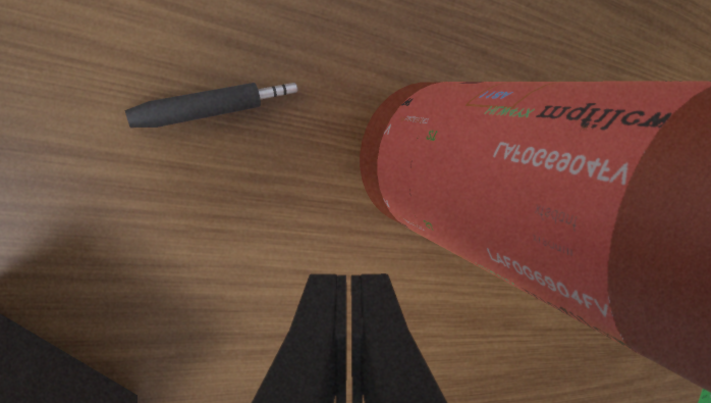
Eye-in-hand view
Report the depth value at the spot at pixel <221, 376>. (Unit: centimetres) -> 17.2
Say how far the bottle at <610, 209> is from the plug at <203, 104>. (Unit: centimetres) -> 11.4
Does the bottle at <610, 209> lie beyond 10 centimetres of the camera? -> No
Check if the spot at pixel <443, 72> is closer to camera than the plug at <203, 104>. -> No
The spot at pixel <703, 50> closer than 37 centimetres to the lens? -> Yes
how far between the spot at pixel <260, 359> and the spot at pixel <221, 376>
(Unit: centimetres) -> 1.5
